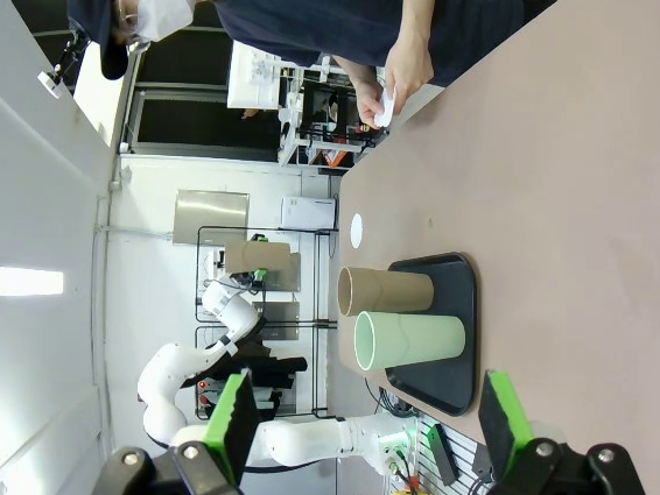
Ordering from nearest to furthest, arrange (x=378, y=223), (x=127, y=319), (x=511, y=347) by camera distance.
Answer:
(x=511, y=347)
(x=378, y=223)
(x=127, y=319)

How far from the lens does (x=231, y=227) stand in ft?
14.898

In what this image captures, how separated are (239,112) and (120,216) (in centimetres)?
183.2

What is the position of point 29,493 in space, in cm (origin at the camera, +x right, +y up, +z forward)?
(-224.2, -176.6, 210.7)

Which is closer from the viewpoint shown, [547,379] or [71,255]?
[547,379]

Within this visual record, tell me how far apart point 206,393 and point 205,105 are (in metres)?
3.288

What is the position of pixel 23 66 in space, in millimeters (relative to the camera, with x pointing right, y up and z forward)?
(-2161, 1294, 2187)

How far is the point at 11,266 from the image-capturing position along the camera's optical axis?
235.9cm

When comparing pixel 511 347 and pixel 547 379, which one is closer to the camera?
pixel 547 379

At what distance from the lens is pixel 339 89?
3333mm

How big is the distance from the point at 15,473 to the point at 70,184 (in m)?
2.507

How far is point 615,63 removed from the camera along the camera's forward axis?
13.58 inches

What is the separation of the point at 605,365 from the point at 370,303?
0.395 metres

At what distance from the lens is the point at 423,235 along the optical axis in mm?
783

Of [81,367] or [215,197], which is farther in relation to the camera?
[215,197]

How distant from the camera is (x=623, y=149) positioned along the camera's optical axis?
0.347 metres

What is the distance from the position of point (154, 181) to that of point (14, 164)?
211.6 cm

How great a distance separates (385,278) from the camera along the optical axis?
701mm

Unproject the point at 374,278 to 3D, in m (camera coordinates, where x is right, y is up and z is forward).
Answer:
(0.075, -0.052, 0.693)

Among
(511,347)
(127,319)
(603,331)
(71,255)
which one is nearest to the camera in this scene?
(603,331)

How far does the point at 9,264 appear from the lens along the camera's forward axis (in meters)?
2.337

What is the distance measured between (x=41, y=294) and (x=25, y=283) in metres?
0.276

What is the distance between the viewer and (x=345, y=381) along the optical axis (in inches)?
158.69
